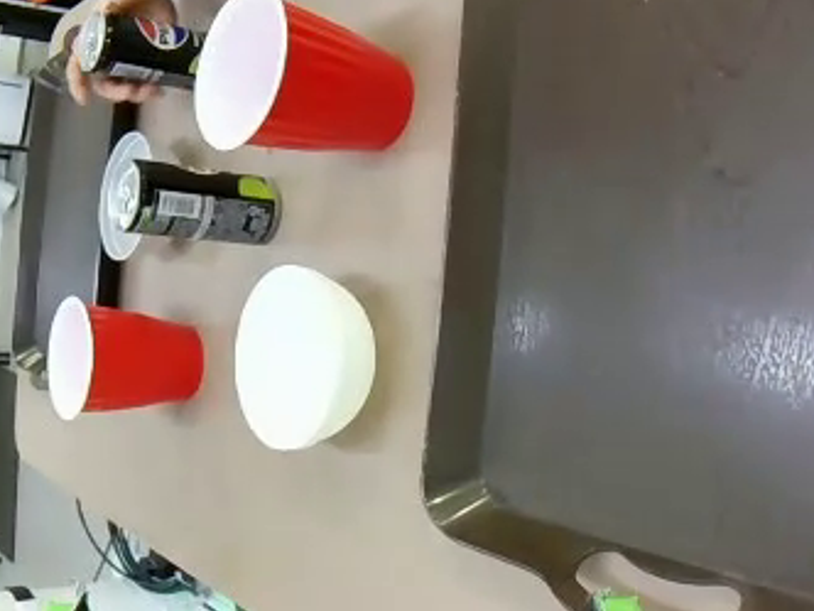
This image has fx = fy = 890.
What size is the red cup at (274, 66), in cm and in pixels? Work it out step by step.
Actual span ~ 12.6 cm
Endpoints: (199, 66), (405, 66)
Span in pixels = 405 - 199 = 206 px
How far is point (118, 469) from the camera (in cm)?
85.9
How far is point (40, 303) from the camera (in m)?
1.059
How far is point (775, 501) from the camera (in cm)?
33.0
